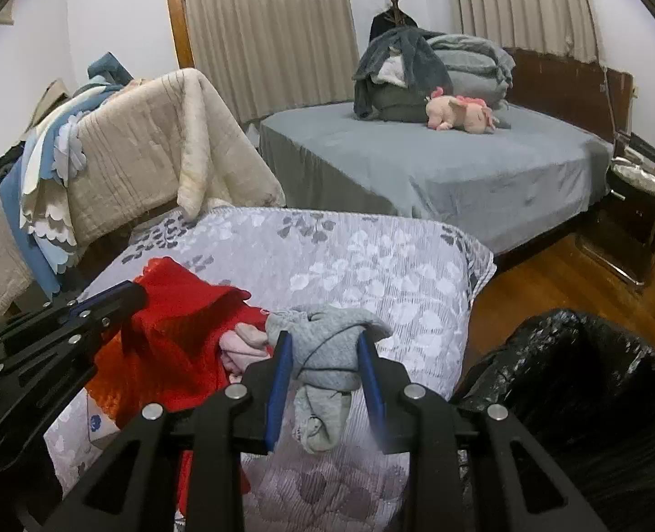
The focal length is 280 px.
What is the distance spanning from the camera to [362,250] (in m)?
0.330

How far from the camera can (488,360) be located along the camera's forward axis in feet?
0.565

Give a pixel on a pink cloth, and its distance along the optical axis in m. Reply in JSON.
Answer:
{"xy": [242, 342], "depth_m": 0.190}

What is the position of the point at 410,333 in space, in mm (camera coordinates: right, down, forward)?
(70, 56, 223)

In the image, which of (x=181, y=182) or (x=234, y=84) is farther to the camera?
(x=234, y=84)

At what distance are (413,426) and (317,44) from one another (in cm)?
272.2

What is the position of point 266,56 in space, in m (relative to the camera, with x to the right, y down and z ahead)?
(-0.506, -1.772, 1.822)

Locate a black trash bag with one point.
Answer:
(597,383)

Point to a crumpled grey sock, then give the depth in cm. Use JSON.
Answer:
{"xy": [326, 360], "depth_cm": 11.3}

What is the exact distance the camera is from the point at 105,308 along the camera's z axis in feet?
0.373

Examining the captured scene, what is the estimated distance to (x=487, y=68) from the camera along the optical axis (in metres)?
0.847

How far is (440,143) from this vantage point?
78.1 cm

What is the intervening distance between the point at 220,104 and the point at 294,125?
0.995 m

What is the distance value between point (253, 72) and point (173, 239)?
2167mm

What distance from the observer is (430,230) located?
334 mm

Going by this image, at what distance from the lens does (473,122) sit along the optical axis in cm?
88.2

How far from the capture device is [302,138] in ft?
3.634

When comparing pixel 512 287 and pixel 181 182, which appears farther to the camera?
pixel 512 287

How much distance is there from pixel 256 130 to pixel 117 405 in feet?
8.256

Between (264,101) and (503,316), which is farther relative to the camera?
(264,101)

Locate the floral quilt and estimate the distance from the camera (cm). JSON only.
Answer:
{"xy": [369, 265], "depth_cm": 30.7}
